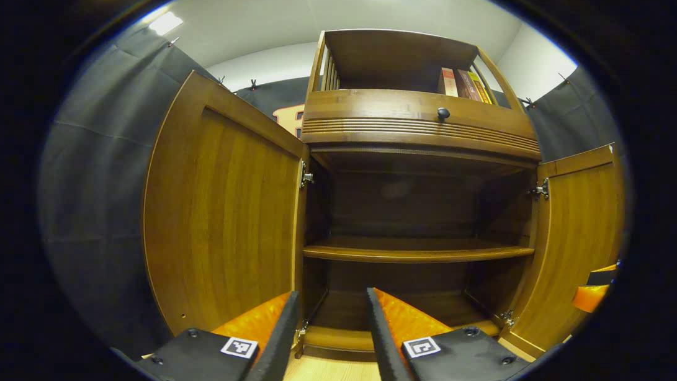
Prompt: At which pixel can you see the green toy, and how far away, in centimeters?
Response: not in frame

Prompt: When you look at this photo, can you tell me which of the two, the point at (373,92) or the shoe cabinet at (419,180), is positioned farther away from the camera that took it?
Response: the shoe cabinet at (419,180)

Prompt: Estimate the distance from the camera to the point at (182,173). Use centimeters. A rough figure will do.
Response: roughly 13 cm

